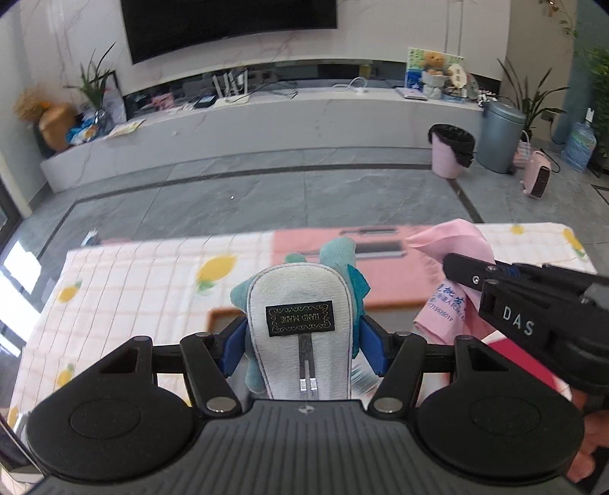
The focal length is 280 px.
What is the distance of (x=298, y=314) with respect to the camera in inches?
5.01

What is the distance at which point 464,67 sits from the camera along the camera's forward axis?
1.285 m

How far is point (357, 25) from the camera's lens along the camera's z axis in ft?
3.851

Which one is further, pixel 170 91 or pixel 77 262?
pixel 170 91

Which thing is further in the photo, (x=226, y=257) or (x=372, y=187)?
(x=372, y=187)

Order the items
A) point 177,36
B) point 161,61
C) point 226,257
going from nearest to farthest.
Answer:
point 226,257 → point 177,36 → point 161,61

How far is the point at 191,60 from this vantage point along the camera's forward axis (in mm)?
1284

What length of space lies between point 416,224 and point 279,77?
45.32 inches

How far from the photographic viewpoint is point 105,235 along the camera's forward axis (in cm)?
115.6

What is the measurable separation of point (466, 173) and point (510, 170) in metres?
0.374

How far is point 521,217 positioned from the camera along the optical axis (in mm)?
1074

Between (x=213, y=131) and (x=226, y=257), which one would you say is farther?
(x=213, y=131)

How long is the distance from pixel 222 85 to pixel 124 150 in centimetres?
72.4

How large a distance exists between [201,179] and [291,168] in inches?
18.60

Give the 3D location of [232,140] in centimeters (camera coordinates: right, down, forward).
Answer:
(-40.3, -63.2, 145.8)

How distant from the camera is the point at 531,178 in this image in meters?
1.127

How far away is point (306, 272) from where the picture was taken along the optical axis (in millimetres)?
131

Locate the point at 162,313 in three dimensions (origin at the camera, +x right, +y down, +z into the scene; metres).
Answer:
(-0.208, 0.087, 0.372)

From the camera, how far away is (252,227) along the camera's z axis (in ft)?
3.634

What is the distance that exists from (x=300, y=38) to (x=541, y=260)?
5.083ft

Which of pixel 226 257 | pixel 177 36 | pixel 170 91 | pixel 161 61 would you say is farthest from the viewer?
pixel 170 91

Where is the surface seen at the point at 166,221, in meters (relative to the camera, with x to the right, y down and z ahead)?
(-0.628, -0.149, 1.177)

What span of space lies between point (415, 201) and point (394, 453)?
124.5 centimetres
